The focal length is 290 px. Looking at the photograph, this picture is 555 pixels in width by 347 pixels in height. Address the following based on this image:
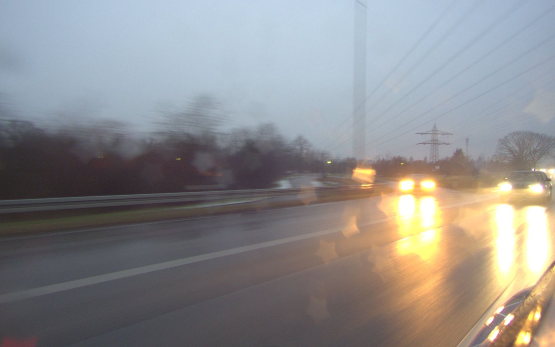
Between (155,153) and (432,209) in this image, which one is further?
(155,153)

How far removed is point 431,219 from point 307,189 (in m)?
6.58

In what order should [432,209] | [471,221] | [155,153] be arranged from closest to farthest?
[471,221] → [432,209] → [155,153]

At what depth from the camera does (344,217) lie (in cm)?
929

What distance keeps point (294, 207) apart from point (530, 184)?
41.1ft

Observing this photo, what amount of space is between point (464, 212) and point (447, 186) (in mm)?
20695

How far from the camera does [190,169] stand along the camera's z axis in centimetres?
2225

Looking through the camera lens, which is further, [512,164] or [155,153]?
[155,153]

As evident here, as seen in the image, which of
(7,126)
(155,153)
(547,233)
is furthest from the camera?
(155,153)

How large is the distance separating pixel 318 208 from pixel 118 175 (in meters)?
11.7

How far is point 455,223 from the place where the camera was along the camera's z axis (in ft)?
27.1

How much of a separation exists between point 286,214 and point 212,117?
63.0 ft

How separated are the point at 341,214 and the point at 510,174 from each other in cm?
1154

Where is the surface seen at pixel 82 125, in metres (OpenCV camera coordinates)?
(-12.19, -2.73, 18.27)

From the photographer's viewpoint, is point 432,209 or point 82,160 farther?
point 82,160

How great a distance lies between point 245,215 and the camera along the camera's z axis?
958 centimetres

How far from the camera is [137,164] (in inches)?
760

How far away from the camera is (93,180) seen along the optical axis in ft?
50.9

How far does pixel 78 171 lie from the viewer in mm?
15276

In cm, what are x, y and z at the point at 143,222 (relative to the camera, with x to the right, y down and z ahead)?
(-388, 150, 856)

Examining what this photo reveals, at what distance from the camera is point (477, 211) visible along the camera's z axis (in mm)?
10927

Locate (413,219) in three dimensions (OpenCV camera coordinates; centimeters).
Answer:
(445, 149, 911)

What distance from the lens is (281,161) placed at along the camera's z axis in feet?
193
